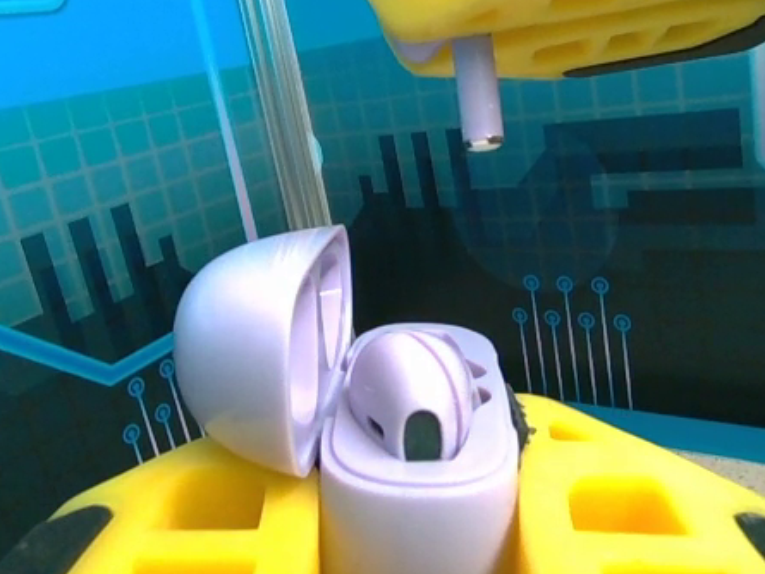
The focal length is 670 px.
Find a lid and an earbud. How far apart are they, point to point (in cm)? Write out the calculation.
Lid: at (263, 323), depth ≈ 7.6 cm
Earbud: at (408, 382), depth ≈ 7.6 cm
Gap across the image ≈ 1.8 cm
Depth gap = 7.6 - 7.6 = 0.0 cm
Straight-line distance = √(gap across the image² + depth gap²) = √(1.8² + 0.0²) = 1.8 cm
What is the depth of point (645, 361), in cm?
66.2
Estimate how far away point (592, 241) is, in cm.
65.6
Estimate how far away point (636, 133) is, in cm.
60.4
